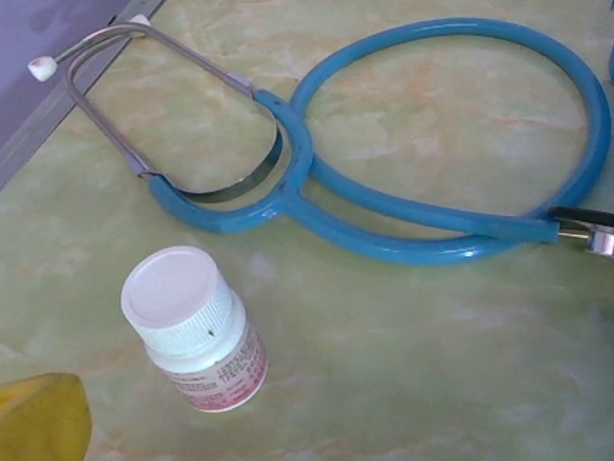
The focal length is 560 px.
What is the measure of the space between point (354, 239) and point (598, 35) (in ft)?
0.594

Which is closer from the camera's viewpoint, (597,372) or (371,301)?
(597,372)

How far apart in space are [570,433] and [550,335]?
30mm

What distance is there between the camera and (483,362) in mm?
173

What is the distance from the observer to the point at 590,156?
21.0 cm

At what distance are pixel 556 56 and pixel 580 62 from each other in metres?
0.013

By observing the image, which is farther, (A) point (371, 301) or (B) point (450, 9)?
(B) point (450, 9)

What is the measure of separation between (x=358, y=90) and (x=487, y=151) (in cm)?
7.2

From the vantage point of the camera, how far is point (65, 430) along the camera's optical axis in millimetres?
95

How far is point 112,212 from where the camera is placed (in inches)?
9.51

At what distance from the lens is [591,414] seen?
158mm

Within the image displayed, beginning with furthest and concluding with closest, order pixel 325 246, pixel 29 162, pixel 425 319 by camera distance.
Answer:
pixel 29 162, pixel 325 246, pixel 425 319

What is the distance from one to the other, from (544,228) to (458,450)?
75 mm

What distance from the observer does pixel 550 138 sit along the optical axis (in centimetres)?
22.8

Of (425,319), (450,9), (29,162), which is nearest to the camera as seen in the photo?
(425,319)

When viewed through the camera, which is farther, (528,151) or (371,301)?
(528,151)

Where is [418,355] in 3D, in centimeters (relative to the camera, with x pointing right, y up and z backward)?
(3.6, -4.0, -17.9)

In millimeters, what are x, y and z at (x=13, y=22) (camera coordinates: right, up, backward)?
(-177, 126, -347)

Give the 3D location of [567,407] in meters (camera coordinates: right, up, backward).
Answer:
(0.076, -0.052, -0.160)

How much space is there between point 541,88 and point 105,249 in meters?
0.203

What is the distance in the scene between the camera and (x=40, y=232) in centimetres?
24.1

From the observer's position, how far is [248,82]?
0.271 metres

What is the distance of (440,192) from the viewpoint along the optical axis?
219 mm
